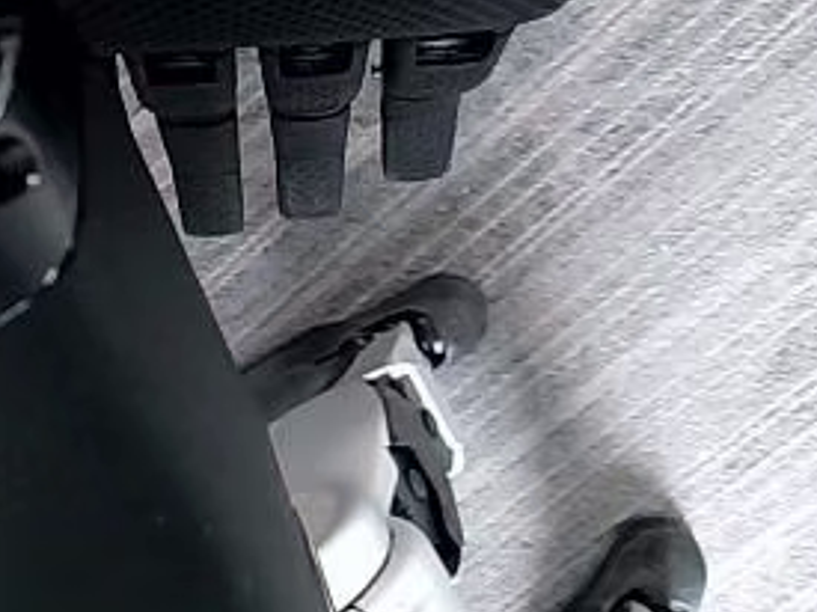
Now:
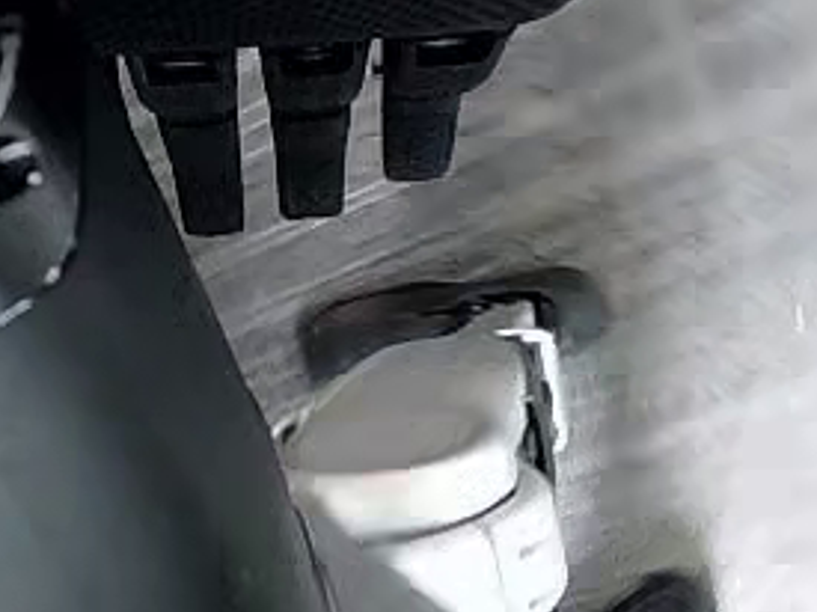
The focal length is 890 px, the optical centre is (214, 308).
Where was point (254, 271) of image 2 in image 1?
hidden
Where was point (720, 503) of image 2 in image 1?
[660, 442]
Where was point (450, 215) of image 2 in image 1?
[325, 237]
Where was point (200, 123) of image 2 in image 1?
on the gripper
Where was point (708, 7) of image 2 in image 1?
out of view
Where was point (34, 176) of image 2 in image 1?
on the gripper
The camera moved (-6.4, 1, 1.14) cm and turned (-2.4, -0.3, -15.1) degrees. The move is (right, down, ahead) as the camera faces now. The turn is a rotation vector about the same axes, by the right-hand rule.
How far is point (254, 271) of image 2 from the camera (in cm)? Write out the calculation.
In image 1: hidden, so can't triangulate
Depth by eye ≈ 61.7 cm
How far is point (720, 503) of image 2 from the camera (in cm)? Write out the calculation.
In image 1: (660, 442)
Lens distortion: small
Corrected for the turn = (660, 442) rotated by (2.4, 0.3, 15.1) degrees = (617, 516)
Shift in x = 617 − 720 = -103 px
Pixels from centre = 617 − 214 = 403 px
Depth = (focal length × move right − pixels from centre × move ahead) / shift = (890 × (-6.4) − 403 × 1.14) / (-103) = (-5696 − 459.42) / (-103) = -6155.42 / (-103) = 59.8 cm
